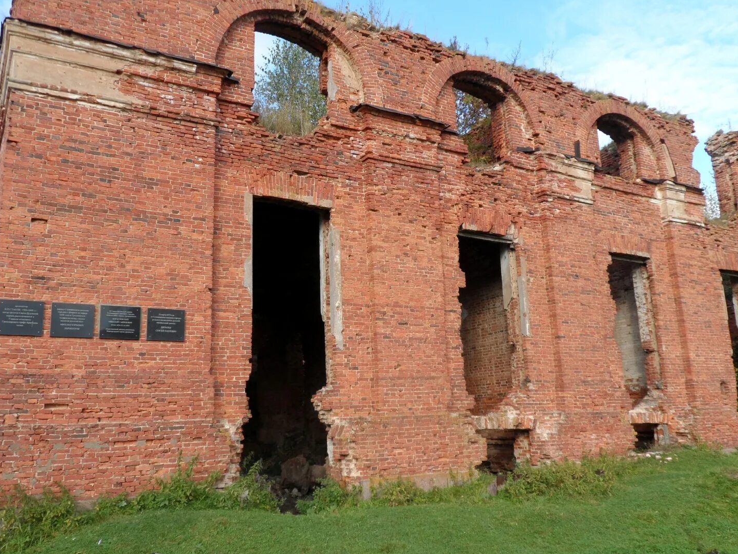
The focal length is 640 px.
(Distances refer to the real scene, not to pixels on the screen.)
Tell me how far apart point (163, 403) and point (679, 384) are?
10138 millimetres

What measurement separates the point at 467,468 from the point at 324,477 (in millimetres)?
2258

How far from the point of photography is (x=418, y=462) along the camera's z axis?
8.81 meters

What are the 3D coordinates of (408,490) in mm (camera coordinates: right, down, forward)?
(514, 2803, 8429)

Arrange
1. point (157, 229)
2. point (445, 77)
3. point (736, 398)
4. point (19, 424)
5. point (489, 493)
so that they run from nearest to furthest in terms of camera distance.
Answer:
point (19, 424) < point (157, 229) < point (489, 493) < point (445, 77) < point (736, 398)

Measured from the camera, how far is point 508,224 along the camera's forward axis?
11.1m

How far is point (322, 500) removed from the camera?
8.18 meters

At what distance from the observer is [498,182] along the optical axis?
11187mm

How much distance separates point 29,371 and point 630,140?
12356mm

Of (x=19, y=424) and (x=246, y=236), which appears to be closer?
(x=19, y=424)

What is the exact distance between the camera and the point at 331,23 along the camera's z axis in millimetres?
9835

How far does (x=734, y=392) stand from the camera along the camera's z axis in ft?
44.4

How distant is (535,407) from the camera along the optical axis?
10.6 meters

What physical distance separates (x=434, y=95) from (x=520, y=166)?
7.22 feet

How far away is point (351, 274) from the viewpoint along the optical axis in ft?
29.9

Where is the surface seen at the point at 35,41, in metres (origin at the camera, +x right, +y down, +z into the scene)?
(-3.92, -2.77, 7.38)

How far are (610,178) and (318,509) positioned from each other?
868cm

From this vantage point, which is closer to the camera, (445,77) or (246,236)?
(246,236)

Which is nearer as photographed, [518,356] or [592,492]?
[592,492]

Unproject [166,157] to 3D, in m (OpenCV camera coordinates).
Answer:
(-2.53, -1.49, 7.90)

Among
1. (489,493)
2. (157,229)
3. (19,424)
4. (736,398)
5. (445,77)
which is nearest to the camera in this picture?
(19,424)

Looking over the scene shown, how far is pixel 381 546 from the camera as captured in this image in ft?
21.5

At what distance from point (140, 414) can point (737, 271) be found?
13.9 metres
